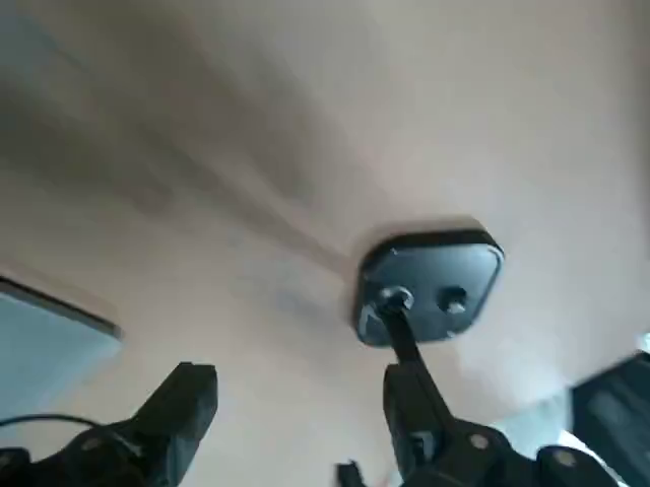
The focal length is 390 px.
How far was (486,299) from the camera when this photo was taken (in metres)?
0.353

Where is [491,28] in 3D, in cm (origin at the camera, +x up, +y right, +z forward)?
(12.2, 9.1, 21.7)

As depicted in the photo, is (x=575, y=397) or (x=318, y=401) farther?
(x=575, y=397)

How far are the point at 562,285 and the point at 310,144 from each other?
318 millimetres

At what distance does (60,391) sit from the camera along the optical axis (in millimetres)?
321

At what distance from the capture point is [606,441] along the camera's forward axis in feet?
3.360

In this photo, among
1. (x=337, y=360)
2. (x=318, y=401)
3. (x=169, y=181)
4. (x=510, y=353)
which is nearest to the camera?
(x=169, y=181)

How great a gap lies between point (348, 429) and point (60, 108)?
18.60 inches

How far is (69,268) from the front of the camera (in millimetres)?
257

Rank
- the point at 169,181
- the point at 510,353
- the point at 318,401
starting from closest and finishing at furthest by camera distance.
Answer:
the point at 169,181, the point at 318,401, the point at 510,353

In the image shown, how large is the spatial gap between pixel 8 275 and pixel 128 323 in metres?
0.083

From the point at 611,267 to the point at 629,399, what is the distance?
771 mm

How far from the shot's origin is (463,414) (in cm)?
56.7

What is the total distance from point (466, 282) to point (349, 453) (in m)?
0.366

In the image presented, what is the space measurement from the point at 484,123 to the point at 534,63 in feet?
0.140

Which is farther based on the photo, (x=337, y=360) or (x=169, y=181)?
(x=337, y=360)

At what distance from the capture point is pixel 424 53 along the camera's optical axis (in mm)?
217

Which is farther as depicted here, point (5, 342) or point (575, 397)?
point (575, 397)

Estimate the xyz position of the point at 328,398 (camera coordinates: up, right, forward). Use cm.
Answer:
(-17.1, 0.0, 44.5)

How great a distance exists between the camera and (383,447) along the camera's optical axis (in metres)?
0.580

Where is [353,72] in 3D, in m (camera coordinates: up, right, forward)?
(0.097, 0.014, 0.216)

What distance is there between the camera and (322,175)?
254mm

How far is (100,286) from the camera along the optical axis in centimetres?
27.3
